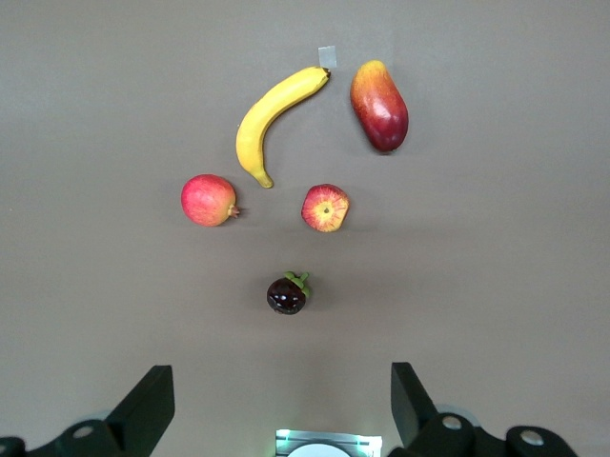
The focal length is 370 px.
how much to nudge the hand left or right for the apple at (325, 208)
3.4 centimetres to the right, approximately.
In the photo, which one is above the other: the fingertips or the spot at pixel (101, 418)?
The fingertips appear above the spot at pixel (101, 418) in the photo.
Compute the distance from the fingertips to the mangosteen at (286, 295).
The gap is 40.0 centimetres.
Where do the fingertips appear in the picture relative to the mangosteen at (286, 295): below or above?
In the picture, the fingertips are below the mangosteen at (286, 295).
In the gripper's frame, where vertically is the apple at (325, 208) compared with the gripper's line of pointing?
6.5 centimetres up in the wrist view.
